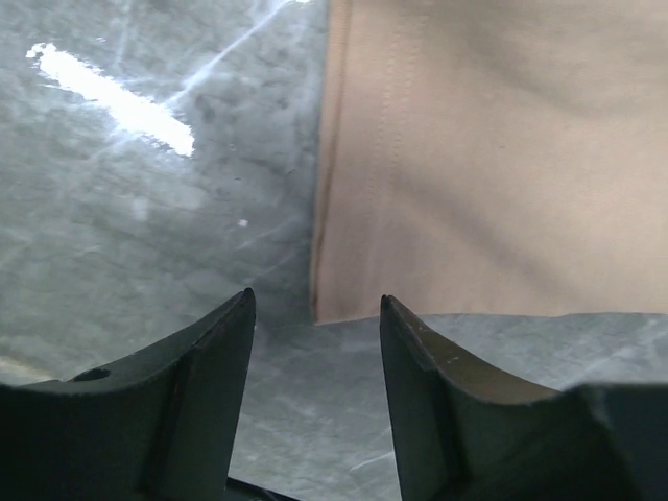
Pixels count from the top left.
Estimate the distance between the fingertips and the tan cloth located at [495, 130]. Give it in inches. Answer in a sentence.
The separation between the fingertips and the tan cloth located at [495, 130] measures 3.4 in.
